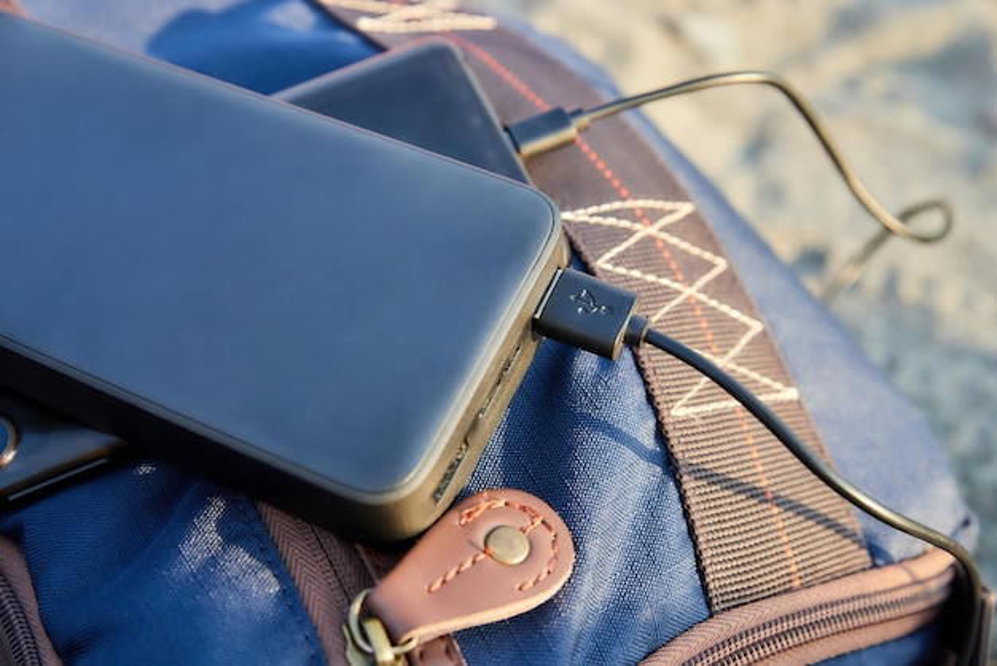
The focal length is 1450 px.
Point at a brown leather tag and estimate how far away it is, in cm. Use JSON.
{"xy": [476, 568], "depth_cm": 29.3}
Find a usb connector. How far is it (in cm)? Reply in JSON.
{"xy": [590, 314], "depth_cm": 30.6}
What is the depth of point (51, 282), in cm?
30.1
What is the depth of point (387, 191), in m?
0.309
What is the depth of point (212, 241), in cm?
30.4
